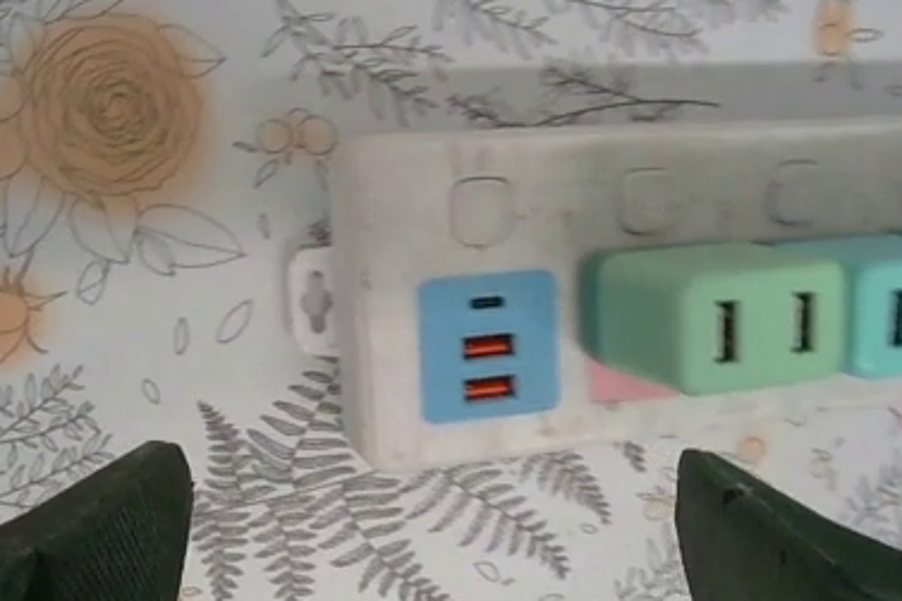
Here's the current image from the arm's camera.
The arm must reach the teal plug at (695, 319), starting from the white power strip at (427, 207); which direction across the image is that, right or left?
right

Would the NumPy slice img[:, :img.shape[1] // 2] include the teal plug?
no

